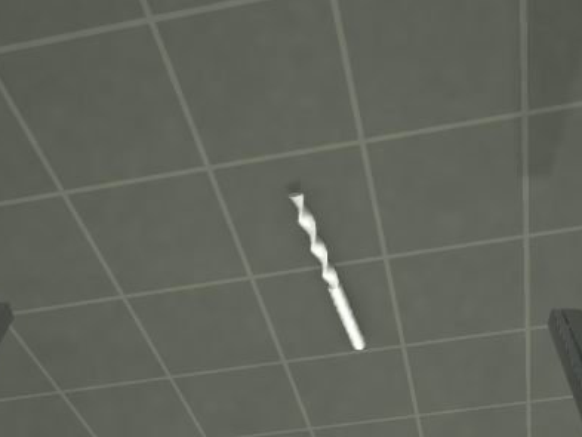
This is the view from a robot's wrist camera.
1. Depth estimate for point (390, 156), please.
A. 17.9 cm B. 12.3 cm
B
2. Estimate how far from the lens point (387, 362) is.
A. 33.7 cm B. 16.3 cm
B
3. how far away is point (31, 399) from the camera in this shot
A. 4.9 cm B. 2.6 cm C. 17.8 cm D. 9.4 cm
C
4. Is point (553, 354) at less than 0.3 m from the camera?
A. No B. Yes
B
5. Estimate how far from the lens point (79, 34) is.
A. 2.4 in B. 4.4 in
B
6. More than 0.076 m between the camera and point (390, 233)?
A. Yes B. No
A
